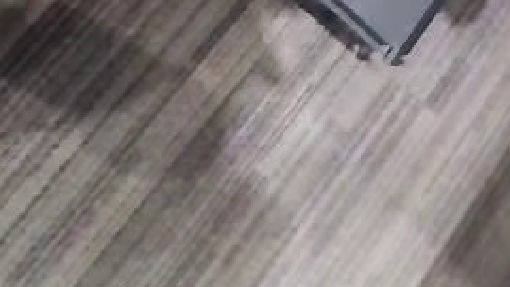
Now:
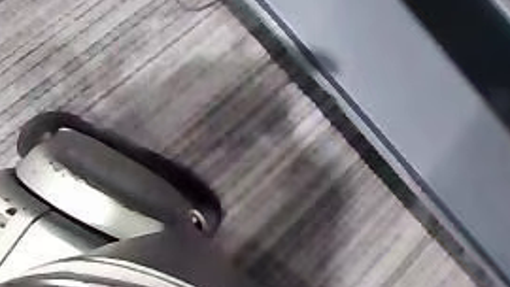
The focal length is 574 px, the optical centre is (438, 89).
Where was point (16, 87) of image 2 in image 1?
out of view
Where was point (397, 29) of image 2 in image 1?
out of view
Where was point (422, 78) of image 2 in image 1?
out of view
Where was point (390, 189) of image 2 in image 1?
out of view
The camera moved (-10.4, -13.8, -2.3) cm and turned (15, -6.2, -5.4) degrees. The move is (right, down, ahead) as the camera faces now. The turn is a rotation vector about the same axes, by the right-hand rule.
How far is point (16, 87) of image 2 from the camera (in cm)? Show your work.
Same point in image 1: out of view, so can't triangulate
Depth ≈ 51.9 cm
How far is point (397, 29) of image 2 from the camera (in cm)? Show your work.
Same point in image 1: out of view, so can't triangulate
Depth ≈ 51.7 cm
